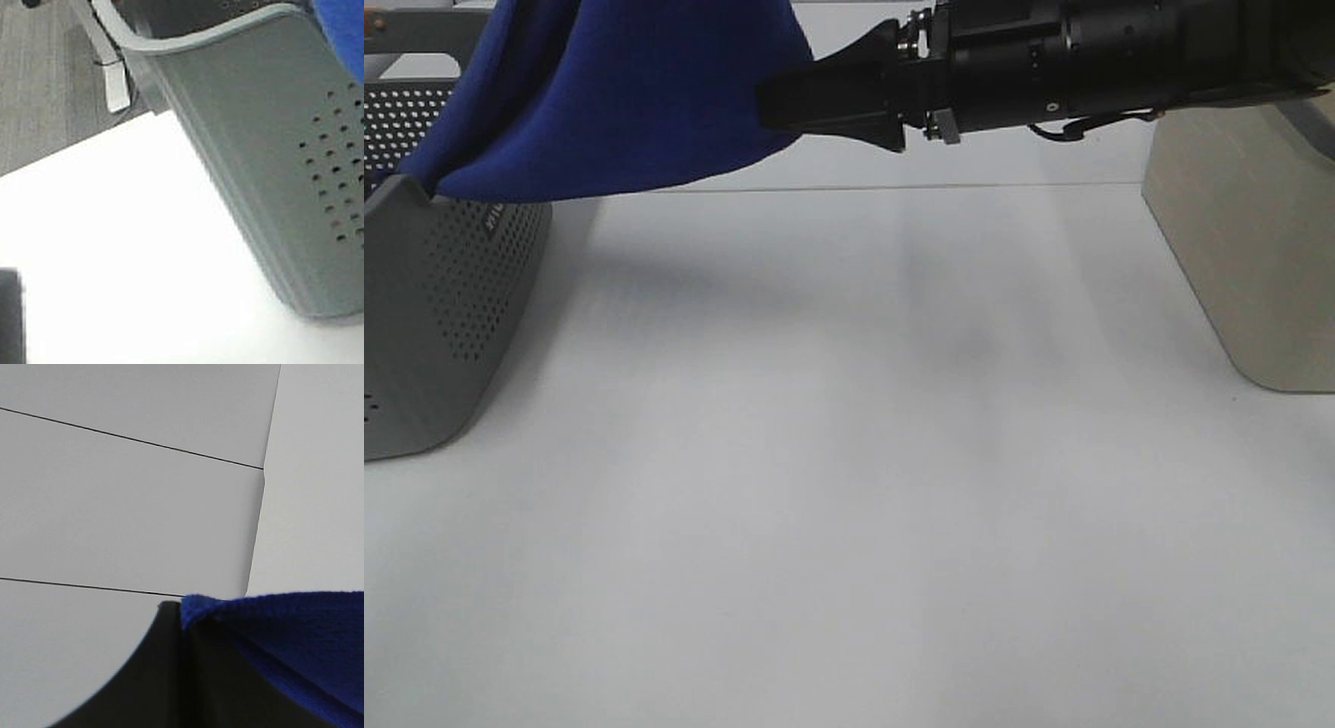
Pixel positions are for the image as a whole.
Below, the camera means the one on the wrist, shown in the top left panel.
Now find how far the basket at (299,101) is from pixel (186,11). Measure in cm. 17.5 cm.
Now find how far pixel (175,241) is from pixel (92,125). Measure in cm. 165.8 cm.
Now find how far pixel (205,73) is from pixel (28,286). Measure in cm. 26.7 cm.
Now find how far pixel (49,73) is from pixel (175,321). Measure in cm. 200.0 cm.
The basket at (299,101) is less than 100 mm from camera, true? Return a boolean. False
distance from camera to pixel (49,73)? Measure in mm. 2461 mm.
